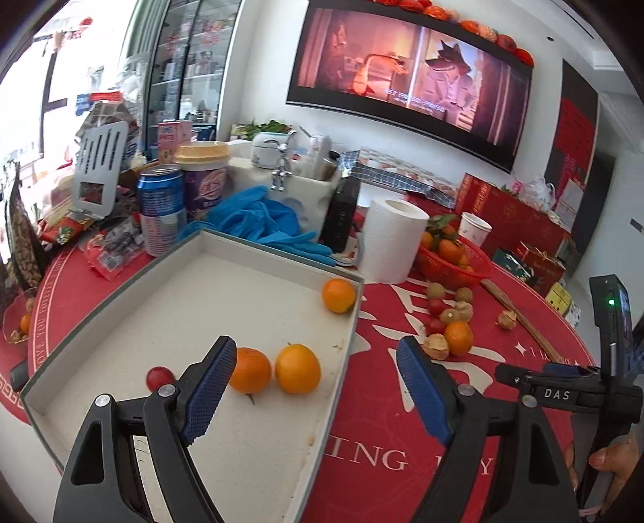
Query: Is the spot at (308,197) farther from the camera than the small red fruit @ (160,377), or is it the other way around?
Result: the spot at (308,197)
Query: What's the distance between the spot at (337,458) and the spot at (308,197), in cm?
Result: 29.5 centimetres
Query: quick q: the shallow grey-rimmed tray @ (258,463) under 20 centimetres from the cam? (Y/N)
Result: Y
